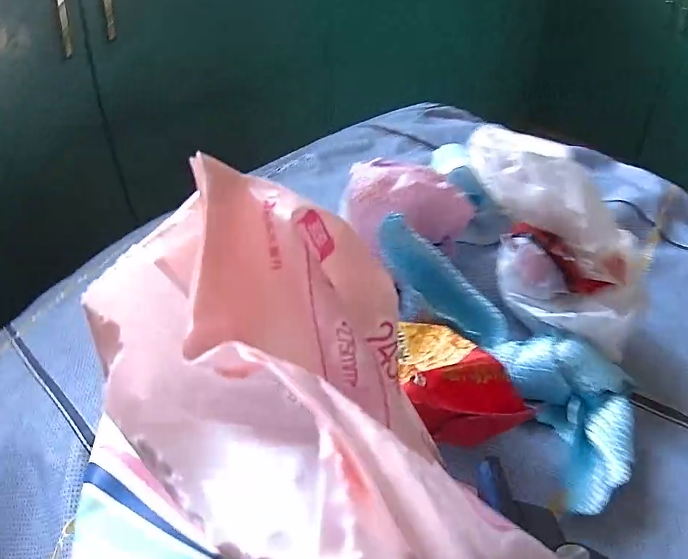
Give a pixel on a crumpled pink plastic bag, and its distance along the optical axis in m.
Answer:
(281, 395), 0.075 m

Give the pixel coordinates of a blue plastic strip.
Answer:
[503,351]

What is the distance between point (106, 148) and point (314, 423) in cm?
63.5

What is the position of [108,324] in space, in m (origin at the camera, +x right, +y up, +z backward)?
(-0.050, -0.007, -0.087)

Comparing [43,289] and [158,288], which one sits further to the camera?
[43,289]

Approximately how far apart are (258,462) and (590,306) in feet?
0.496

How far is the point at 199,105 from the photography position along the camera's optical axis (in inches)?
25.66

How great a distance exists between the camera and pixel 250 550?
66 millimetres

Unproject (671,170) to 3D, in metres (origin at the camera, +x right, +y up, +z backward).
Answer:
(1.124, 0.447, -1.281)

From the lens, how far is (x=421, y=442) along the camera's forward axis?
9.6 centimetres

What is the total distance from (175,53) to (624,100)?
1.428 meters

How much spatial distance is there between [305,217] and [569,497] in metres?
0.144

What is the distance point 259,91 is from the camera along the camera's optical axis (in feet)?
2.367

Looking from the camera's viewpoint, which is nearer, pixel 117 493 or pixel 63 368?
pixel 117 493

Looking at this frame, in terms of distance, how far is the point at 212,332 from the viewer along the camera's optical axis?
8.3 centimetres

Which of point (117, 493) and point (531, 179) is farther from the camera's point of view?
point (531, 179)

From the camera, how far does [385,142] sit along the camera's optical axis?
390 mm

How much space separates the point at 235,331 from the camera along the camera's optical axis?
0.085 m

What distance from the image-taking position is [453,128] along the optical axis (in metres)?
0.400
